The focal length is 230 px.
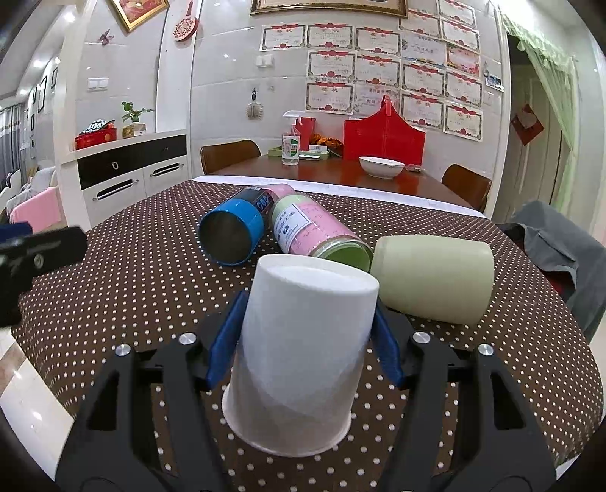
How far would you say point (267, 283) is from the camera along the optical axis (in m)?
0.090

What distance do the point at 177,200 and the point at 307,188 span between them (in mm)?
308

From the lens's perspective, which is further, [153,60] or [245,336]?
[153,60]

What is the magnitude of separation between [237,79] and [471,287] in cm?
159.3

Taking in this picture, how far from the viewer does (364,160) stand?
0.767m

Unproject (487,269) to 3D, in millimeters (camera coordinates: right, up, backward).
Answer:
(146, -29, -143)

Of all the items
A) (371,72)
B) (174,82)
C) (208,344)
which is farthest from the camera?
(174,82)

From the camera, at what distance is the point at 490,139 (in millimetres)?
1034

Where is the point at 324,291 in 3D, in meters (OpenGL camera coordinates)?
(0.007, -0.021, -0.082)

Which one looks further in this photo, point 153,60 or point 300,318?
point 153,60

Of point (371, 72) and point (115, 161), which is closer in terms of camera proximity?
point (115, 161)

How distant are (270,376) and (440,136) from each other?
147.2 cm

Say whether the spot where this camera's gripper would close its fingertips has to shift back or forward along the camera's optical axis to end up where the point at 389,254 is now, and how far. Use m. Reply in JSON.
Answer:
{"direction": "forward", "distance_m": 0.053}

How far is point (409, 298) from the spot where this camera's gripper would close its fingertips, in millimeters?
96

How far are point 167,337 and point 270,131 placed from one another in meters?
1.385

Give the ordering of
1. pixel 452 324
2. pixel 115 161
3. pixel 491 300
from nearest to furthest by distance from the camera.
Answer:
1. pixel 452 324
2. pixel 491 300
3. pixel 115 161

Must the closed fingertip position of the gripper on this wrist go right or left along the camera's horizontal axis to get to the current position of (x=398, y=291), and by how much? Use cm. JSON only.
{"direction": "right", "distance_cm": 7.6}

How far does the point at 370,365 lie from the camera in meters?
0.150

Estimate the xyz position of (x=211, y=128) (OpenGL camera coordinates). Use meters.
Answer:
(-0.633, 0.723, -1.395)

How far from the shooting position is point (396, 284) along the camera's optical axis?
0.176 meters

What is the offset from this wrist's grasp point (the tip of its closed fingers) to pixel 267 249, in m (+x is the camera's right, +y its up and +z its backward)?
(-0.048, 0.016, -0.164)

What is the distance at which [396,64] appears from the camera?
3.303 feet

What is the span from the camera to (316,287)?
82mm

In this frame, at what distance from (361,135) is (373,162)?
16.32 inches

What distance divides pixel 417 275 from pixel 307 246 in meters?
0.095

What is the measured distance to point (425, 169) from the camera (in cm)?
123.0

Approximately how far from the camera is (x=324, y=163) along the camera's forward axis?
938 millimetres
